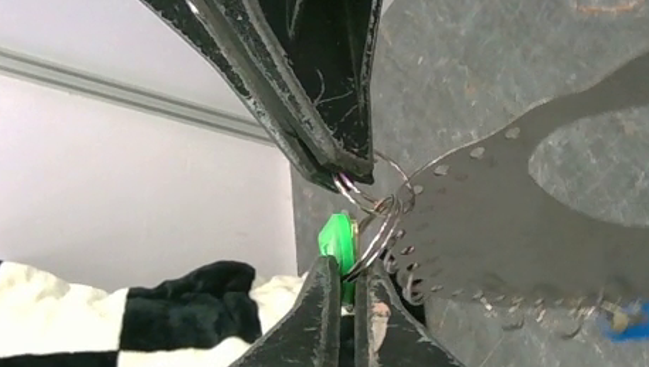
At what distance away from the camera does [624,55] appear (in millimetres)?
499

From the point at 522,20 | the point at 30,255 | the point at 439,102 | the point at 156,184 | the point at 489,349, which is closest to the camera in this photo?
the point at 489,349

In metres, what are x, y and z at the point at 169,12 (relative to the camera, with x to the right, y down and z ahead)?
(-0.039, -0.043, 0.156)

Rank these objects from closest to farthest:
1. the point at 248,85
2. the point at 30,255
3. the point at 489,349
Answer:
the point at 248,85
the point at 489,349
the point at 30,255

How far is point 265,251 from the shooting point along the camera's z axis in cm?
101.4

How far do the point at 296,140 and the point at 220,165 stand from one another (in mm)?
940

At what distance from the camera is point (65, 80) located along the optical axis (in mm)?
995

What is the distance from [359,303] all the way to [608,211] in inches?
16.67

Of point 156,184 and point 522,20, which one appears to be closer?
point 522,20

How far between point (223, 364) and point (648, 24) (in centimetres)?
47.8

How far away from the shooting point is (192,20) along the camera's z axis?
0.505 ft

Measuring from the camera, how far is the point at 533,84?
58.8cm

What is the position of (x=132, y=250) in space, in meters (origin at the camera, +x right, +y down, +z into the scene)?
(-0.278, 0.097, 0.905)

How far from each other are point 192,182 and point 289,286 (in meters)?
0.405

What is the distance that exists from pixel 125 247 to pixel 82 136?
197 millimetres

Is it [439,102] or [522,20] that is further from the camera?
[439,102]

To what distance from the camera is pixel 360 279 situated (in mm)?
130

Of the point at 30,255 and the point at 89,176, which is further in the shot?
the point at 89,176

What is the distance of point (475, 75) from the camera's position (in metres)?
0.675

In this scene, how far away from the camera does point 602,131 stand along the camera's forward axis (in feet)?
1.637

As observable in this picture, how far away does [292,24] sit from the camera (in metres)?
0.151

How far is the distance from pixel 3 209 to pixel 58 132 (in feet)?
0.515

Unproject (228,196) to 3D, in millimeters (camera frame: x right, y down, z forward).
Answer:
(-159, 22, 1042)
